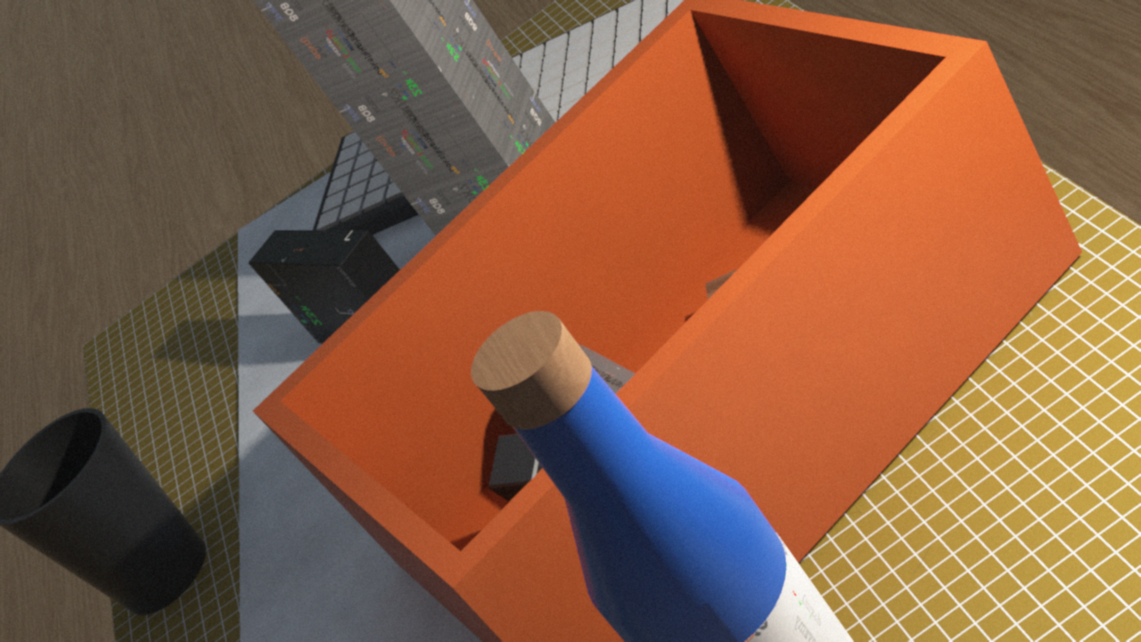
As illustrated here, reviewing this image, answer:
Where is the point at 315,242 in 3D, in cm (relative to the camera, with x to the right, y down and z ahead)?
(-14.9, -4.6, 91.2)

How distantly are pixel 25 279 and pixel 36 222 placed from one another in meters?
0.241

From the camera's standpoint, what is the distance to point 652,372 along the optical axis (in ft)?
1.915

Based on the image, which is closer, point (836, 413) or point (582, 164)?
point (836, 413)

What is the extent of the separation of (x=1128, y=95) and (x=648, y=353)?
1.167 metres

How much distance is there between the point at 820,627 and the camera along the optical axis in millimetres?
502

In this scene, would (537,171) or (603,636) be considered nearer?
(603,636)

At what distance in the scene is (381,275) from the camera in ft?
2.945

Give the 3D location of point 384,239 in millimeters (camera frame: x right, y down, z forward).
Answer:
(-123, -54, 1035)

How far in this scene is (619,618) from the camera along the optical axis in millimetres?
477

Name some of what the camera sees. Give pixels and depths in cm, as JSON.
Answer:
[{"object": "cup", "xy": [100, 513], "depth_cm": 82.1}]

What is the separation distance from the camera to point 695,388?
1.938ft

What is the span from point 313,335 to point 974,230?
46.7 centimetres

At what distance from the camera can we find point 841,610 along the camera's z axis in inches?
24.41

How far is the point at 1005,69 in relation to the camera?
1.918m

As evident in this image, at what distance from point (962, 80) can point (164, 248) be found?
2424 millimetres

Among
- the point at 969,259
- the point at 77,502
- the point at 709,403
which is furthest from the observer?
the point at 77,502

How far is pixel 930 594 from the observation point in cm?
60.3
